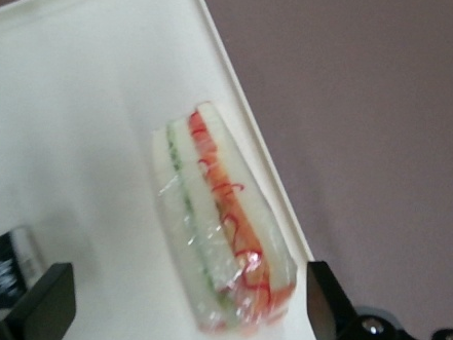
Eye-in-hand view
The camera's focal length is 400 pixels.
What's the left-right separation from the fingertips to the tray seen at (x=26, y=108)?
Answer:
0.128 meters left or so.
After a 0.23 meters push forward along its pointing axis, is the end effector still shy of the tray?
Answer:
no
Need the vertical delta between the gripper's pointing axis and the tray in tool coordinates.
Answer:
Roughly 0.052 meters up.
